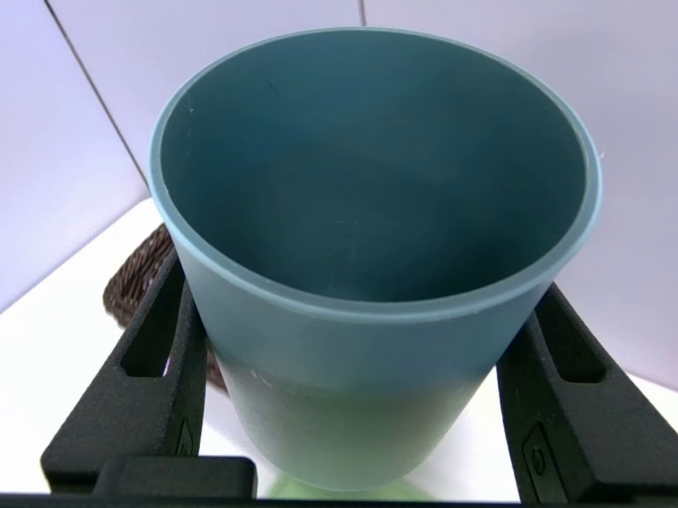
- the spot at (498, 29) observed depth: 26.1 centimetres.
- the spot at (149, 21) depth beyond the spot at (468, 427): 5.9 centimetres.
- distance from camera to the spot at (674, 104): 24.0 centimetres.
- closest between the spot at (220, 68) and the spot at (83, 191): The spot at (220, 68).
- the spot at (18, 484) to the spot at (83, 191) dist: 35.0 centimetres.
